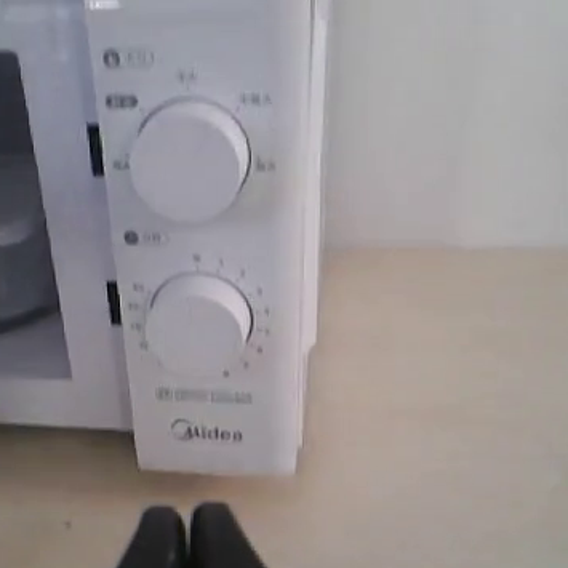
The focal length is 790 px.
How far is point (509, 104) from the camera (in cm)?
59.1
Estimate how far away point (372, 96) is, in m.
0.61
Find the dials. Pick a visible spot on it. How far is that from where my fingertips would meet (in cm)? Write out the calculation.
Where the fingertips would meet: pixel (184, 560), depth ≈ 12.0 cm
Dials: pixel (191, 160), depth ≈ 29.7 cm
Ahead = object depth - fingertip depth = 29.7 - 12.0 = 17.7 cm
Right of the fingertips ≈ 0.2 cm
Down from the fingertips ≈ -10.4 cm
Straight-line distance = sqrt(ahead^2 + right^2 + down^2) = sqrt(17.7^2 + 0.2^2 + (-10.4)^2) = 20.5 cm
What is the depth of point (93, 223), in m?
0.37
